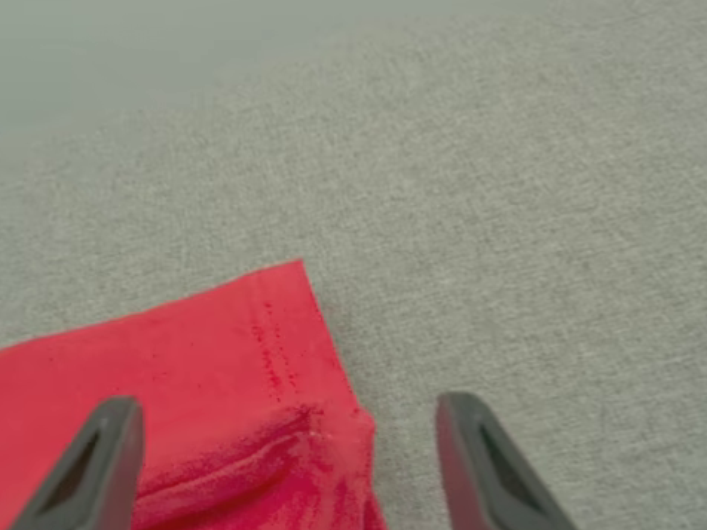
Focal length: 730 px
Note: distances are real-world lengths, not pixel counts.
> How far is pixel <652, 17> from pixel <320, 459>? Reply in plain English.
distance from pixel <652, 17> to pixel <320, 459> is roughly 260mm
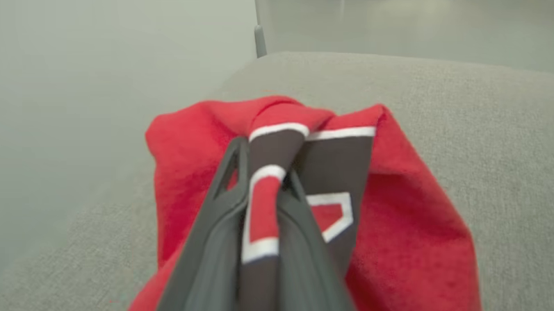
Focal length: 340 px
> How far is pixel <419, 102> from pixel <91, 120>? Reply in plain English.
distance from pixel <419, 102> to pixel <91, 120> is roughly 532mm
